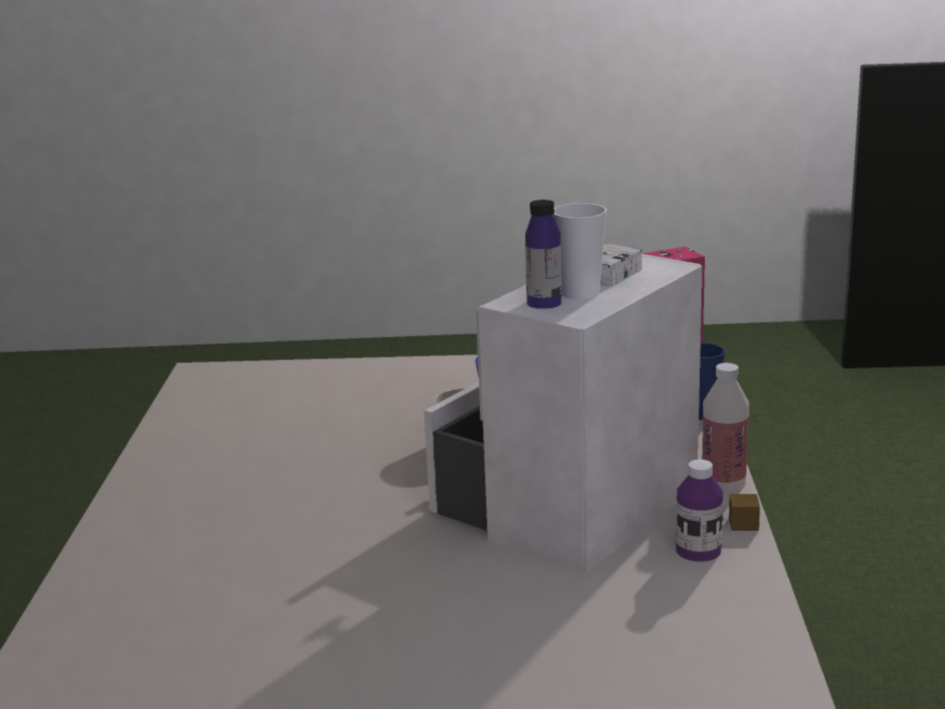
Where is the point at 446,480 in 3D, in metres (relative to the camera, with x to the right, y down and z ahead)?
(-0.036, 0.172, 1.855)

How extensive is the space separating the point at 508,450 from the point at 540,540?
0.416 feet

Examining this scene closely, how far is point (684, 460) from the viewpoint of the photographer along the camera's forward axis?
1.894 metres

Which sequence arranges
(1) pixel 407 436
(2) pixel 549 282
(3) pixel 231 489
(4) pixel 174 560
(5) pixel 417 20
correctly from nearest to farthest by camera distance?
(2) pixel 549 282, (4) pixel 174 560, (3) pixel 231 489, (1) pixel 407 436, (5) pixel 417 20

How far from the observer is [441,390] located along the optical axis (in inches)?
91.04

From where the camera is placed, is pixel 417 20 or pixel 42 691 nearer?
pixel 42 691

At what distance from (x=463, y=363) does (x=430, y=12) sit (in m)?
2.326

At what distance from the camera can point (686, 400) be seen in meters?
1.862

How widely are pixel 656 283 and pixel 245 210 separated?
3130 mm

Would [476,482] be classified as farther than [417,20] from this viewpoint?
No

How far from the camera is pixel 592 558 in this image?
174.0 centimetres

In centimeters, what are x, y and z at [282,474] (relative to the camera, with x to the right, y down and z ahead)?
(-28.4, 18.0, 203.4)

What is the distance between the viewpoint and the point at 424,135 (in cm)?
459.8

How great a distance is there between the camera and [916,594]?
314.7 cm

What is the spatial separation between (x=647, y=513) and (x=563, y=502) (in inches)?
6.77

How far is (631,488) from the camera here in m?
1.788

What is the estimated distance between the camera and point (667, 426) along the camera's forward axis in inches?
72.23
